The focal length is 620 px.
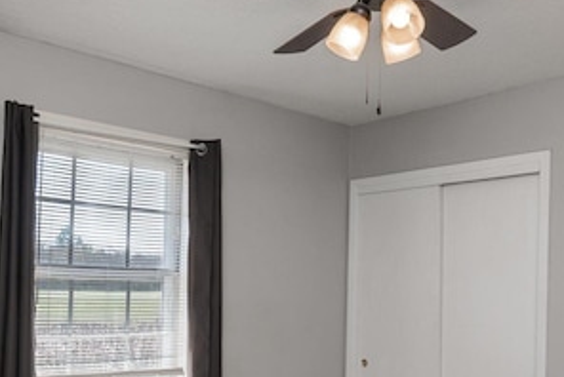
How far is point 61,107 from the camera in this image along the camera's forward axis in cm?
301

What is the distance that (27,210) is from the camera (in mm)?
2760

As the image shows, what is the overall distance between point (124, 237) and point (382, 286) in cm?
171

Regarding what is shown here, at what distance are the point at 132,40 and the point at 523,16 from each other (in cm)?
168

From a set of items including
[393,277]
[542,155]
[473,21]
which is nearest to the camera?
[473,21]

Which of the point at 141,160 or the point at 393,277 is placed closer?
the point at 141,160

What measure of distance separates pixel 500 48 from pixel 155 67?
5.51ft

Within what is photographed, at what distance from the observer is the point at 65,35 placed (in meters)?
2.91

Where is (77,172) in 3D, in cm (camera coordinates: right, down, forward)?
(-99, -7, 305)

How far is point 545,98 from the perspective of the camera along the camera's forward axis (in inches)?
128

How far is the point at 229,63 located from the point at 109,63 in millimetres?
599

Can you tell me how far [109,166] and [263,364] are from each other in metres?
1.45

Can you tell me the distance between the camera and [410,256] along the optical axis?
3.83 meters

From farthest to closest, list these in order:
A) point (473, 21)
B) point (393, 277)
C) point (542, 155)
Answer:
point (393, 277)
point (542, 155)
point (473, 21)

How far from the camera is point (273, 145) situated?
151 inches

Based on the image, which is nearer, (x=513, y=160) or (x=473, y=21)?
(x=473, y=21)

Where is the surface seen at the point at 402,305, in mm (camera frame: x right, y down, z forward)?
(764, 745, 3827)

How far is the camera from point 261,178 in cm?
374

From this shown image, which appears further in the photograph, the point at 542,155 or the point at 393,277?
the point at 393,277

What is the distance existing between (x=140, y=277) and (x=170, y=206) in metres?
0.42

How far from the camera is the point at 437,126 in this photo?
3.77 meters

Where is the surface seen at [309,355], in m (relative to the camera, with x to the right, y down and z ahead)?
(0.18, 1.07, 3.84)

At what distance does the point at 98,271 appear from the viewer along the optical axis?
3057 mm
